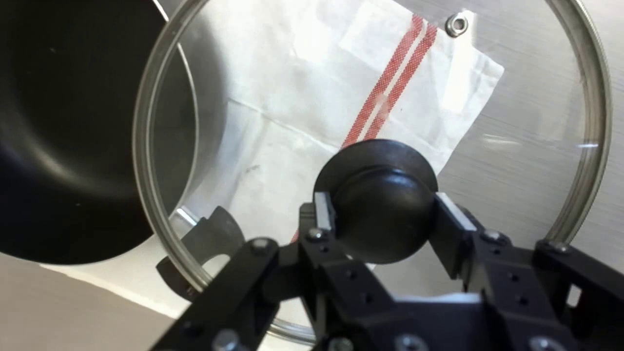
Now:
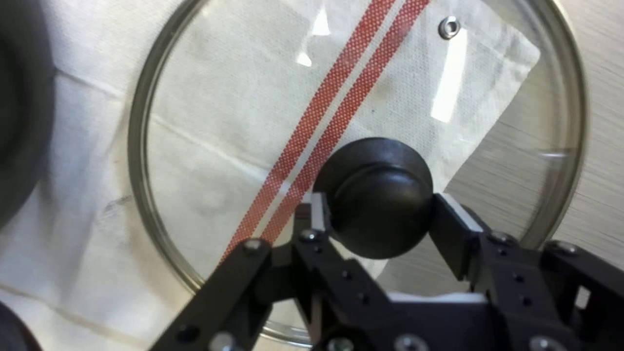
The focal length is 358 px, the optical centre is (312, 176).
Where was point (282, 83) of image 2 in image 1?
[346, 96]
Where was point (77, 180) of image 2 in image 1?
[232, 156]
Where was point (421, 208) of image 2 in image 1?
moved
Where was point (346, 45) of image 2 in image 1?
[383, 72]
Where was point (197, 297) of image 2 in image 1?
on the gripper
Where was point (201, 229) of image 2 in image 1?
[299, 184]
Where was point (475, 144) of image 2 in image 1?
[468, 127]
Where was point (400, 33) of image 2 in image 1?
[415, 63]
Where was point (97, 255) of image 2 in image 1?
[240, 201]
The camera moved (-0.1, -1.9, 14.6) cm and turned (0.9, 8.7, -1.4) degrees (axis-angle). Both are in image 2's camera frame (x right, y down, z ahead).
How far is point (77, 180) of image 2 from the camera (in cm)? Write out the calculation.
In image 1: (232, 156)
Lens distortion: small
Corrected for the turn = (232, 156) rotated by (-0.9, -8.7, 1.4) degrees = (173, 158)
Parallax in x = 173 - 77 = 96 px
Pixels from centre = 173 - 312 = -139 px
Depth = (focal length * move right - pixels from centre * move ahead) / parallax = (358 * (-0.1) - (-139) * 14.6) / 96 = (-35.8 - (-2029.4)) / 96 = 1993.6 / 96 = 20.8 cm
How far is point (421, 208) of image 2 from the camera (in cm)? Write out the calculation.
In image 1: it moved, so can't triangulate
Estimated depth ≈ 15.5 cm
